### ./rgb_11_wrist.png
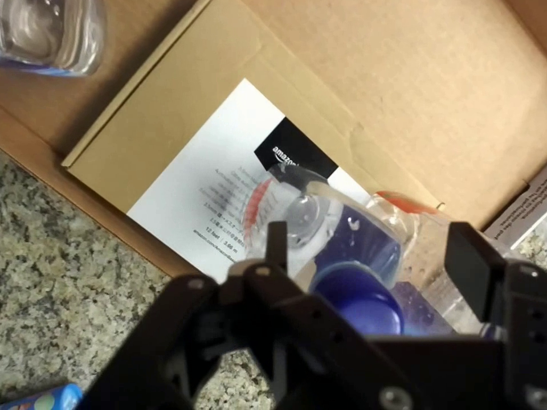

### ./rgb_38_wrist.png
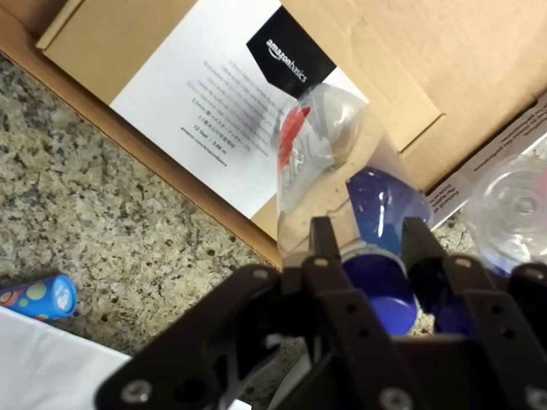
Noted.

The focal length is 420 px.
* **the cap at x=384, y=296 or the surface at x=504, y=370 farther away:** The cap at x=384, y=296
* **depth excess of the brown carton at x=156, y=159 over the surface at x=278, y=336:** 19 cm
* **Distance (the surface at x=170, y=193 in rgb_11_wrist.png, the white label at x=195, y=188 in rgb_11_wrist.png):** 2 cm
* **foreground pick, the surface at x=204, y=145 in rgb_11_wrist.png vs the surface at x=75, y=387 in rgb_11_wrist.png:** The surface at x=204, y=145 in rgb_11_wrist.png
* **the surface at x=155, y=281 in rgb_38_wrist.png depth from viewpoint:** 39 cm
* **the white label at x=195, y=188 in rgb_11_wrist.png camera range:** 31 cm
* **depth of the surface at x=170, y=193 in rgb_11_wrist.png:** 31 cm
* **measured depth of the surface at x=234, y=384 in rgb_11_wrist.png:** 38 cm
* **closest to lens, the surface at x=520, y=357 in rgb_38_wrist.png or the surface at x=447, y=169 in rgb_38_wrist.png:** The surface at x=520, y=357 in rgb_38_wrist.png
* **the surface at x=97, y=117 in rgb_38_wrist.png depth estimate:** 28 cm
